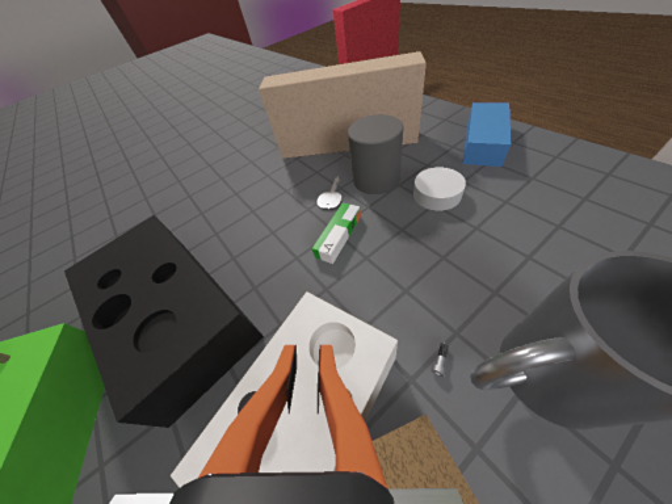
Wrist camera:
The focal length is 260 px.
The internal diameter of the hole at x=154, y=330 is 3.2 cm.
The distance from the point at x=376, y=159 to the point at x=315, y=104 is 12.3 cm.
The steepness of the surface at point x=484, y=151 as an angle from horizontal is 90 degrees.
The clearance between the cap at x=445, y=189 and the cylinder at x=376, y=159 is 2.1 cm.
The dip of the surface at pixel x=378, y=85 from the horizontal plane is 90 degrees.
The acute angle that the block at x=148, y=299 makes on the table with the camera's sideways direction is 44 degrees.
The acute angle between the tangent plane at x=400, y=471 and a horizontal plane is 62 degrees.
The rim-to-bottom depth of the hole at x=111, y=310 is 1.9 cm.
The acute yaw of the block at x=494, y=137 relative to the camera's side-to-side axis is 70 degrees.
